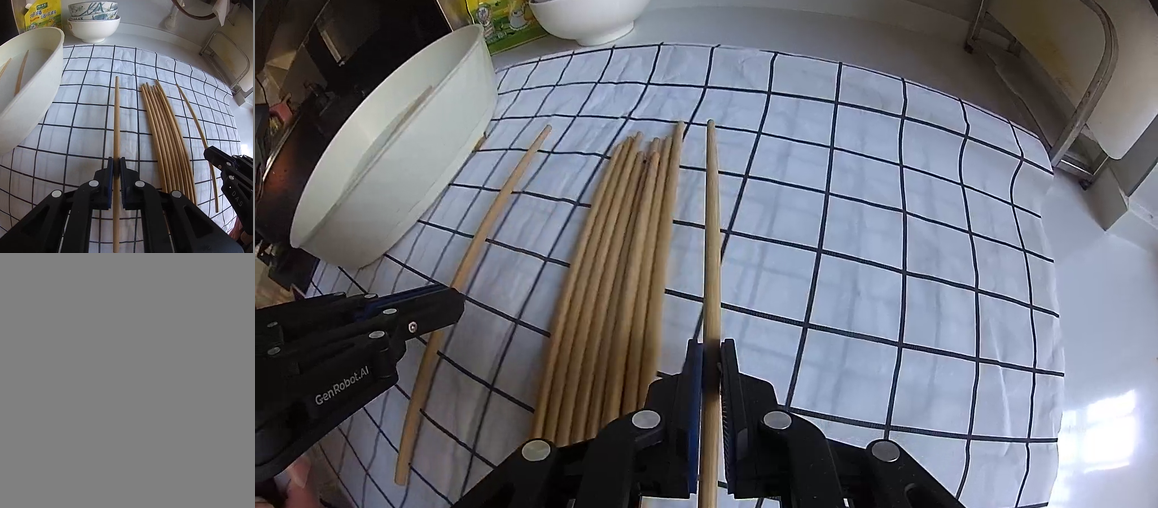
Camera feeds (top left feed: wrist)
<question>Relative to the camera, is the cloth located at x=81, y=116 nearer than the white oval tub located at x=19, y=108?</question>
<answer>No.</answer>
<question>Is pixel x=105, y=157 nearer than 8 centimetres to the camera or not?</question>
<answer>No.</answer>
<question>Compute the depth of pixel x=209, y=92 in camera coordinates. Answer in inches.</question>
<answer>The depth is 9.6 inches.</answer>
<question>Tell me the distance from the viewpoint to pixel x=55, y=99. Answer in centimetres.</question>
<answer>Roughly 15.7 centimetres from the viewpoint.</answer>
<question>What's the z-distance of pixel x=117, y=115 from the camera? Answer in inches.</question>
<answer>Approximately 5.8 inches.</answer>
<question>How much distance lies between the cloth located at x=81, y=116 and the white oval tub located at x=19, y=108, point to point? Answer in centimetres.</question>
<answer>About 8.6 centimetres, straight-line.</answer>
